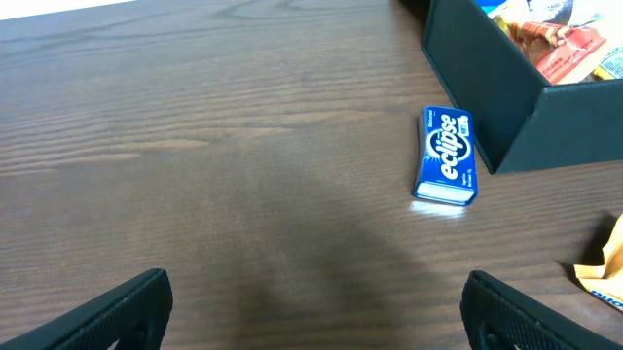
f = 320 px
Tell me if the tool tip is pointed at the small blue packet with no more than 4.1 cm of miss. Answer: no
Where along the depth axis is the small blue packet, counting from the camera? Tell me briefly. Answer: Measured from the camera, the small blue packet is 21.0 cm away.
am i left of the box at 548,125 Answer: yes
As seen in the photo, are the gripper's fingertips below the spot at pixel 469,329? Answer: No.
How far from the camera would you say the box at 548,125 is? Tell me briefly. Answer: Measured from the camera, the box at 548,125 is 19.7 cm away.
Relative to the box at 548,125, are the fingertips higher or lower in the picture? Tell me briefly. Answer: The fingertips are lower in the picture.
